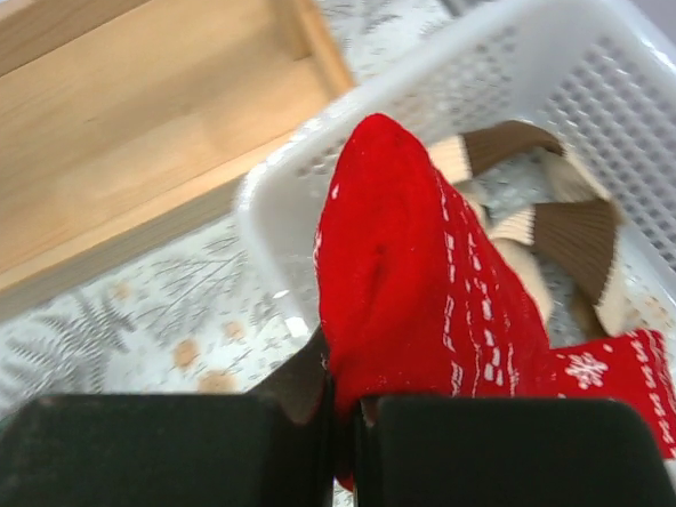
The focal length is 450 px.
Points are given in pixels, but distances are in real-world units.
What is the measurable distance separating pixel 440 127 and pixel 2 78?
416mm

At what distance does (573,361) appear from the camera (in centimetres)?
27.7

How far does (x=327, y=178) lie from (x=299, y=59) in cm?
14.9

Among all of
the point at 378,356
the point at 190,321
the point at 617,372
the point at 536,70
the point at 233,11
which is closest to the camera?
the point at 378,356

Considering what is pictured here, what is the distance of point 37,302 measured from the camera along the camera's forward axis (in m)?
0.397

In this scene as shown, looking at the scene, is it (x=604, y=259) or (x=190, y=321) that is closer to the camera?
(x=604, y=259)

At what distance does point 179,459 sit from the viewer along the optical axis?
1.23 inches

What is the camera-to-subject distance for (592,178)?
0.289 metres

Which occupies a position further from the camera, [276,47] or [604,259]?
[276,47]

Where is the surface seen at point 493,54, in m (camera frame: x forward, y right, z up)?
(0.282, 0.099, 0.126)

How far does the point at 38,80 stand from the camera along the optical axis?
0.428 m

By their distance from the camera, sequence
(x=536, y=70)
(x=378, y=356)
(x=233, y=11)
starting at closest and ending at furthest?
(x=378, y=356) → (x=536, y=70) → (x=233, y=11)

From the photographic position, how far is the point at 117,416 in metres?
0.033

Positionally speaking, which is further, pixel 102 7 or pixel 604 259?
pixel 102 7

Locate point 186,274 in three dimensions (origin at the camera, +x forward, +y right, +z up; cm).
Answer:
(38.0, -12.7, -1.8)

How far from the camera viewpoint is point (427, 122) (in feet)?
1.001

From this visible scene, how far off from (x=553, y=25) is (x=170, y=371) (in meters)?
0.373

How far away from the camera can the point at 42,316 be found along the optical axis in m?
0.394

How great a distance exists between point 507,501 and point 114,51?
49.1 cm

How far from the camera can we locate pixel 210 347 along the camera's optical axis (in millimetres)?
367

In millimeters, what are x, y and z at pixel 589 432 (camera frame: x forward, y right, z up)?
(32, 18, -13)

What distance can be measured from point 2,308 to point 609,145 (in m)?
0.509

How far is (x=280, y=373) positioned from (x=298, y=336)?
16.2 centimetres
